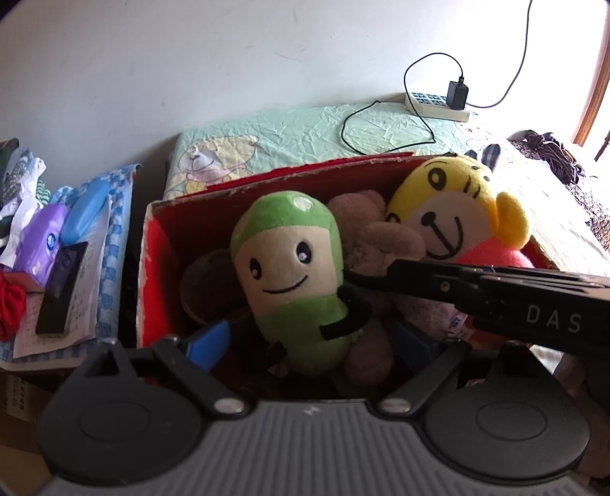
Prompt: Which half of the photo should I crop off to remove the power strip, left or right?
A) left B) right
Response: B)

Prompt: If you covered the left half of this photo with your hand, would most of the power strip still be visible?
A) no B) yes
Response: B)

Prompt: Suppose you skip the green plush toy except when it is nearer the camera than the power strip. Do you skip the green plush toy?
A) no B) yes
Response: A)

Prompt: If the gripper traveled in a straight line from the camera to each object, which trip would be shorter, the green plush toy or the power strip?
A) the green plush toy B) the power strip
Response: A)

